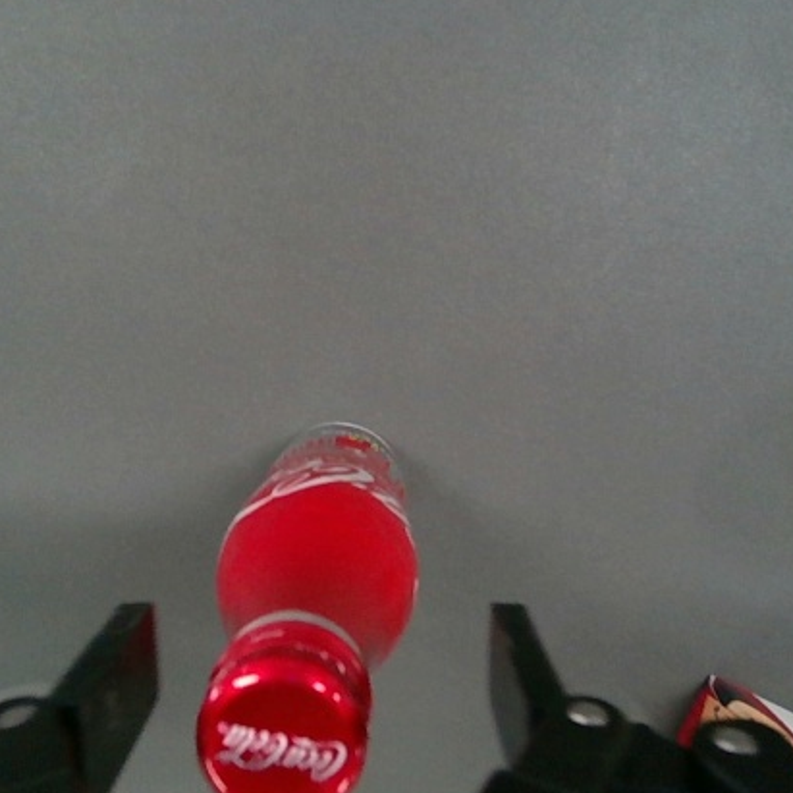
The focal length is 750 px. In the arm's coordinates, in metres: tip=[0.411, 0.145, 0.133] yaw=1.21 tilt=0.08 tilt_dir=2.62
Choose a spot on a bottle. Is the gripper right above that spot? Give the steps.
Bottle: pixel (315, 570)
Going straight down, the gripper lands at: (313, 630)
Gap right in the image ≈ 0.000 m
Gap up in the image ≈ 0.009 m
Image right, in the arm's axes = (cos(yaw), sin(yaw)) = (cos(1.21), sin(1.21)) = (0.353, 0.936)
Image up, in the arm's axes = (-sin(yaw), cos(yaw)) = (-0.936, 0.353)
Move = gap right * image right + gap up * image up = 0.000 * (0.353, 0.936) + 0.009 * (-0.936, 0.353) = (-0.008, 0.003) m
New position = tip + move = (0.411, 0.145) + (-0.008, 0.003) = (0.403, 0.148) m
Length of the move = sqrt((-0.008)^2 + 0.003^2) = 0.009 m
Lined up (within 0.02 m)? 0.009 < 0.02, so yes
